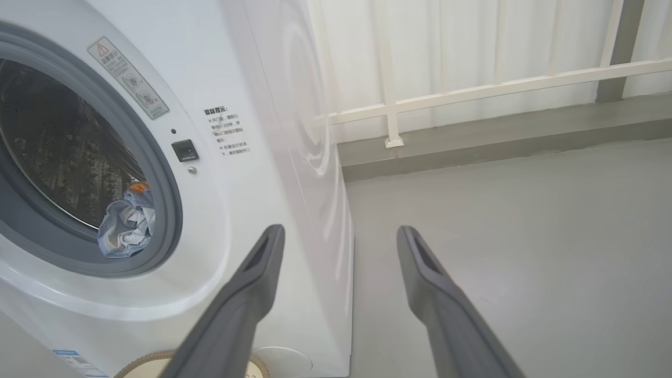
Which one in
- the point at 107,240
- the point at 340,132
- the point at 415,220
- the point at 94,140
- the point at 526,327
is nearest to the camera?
the point at 107,240

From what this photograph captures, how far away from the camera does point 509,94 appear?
1147mm

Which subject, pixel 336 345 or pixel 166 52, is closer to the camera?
pixel 166 52

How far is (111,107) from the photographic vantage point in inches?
11.09

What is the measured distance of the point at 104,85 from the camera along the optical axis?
0.275 m

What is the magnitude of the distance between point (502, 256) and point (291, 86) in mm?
634

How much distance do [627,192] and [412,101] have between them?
2.459ft

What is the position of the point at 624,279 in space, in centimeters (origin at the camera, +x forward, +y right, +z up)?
(56.5, 59.7, -18.6)

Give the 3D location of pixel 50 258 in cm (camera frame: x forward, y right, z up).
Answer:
(40.1, -43.0, -10.3)

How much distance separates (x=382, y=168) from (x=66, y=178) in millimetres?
949

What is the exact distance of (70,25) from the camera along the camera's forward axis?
25.0 centimetres

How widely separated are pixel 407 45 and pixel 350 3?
0.849 ft

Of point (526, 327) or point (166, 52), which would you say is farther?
point (526, 327)

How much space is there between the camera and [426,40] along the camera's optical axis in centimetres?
111.4

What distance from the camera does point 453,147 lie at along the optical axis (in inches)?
43.79

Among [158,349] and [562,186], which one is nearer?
[158,349]

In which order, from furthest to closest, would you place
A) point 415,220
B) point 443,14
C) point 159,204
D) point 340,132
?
point 340,132, point 443,14, point 415,220, point 159,204

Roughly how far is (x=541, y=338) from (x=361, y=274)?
1.283ft

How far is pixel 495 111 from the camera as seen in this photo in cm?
124.6

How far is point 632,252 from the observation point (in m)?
0.619

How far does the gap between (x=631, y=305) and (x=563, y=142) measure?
0.709 meters

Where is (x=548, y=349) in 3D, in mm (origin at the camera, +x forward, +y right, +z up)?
(479, 377, -283)

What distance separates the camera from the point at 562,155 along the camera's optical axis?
103.5 centimetres
